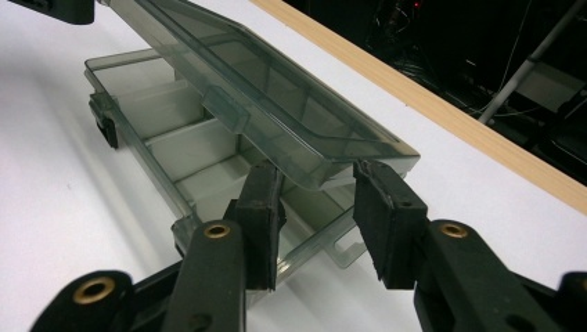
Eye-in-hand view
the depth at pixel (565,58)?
121.9 centimetres
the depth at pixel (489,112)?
145.0 centimetres
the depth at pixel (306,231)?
19.5 centimetres
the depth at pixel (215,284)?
5.3 centimetres
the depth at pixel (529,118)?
156.0 centimetres
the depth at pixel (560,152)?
81.5 centimetres
